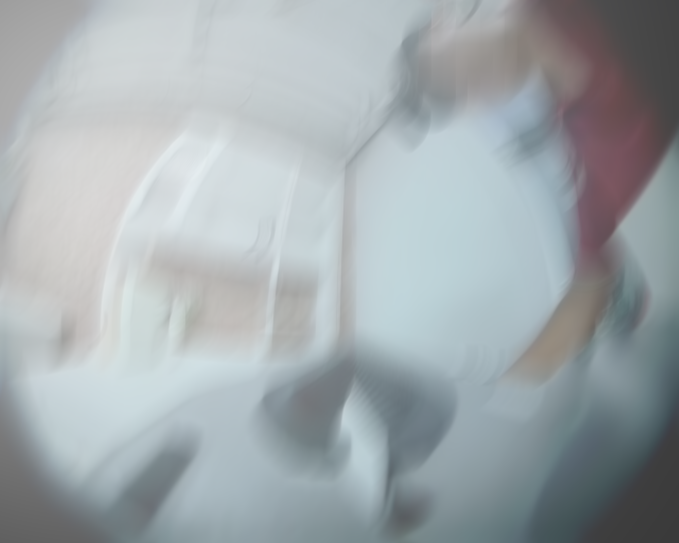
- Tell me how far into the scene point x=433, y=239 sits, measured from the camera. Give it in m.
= 0.699
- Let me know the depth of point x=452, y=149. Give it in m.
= 0.632
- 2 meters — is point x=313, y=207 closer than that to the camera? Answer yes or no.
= yes
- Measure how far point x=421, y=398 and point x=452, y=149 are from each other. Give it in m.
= 1.058
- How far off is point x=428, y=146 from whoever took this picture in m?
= 0.772
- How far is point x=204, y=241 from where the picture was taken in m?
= 0.517
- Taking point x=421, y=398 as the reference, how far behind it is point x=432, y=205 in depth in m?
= 0.677
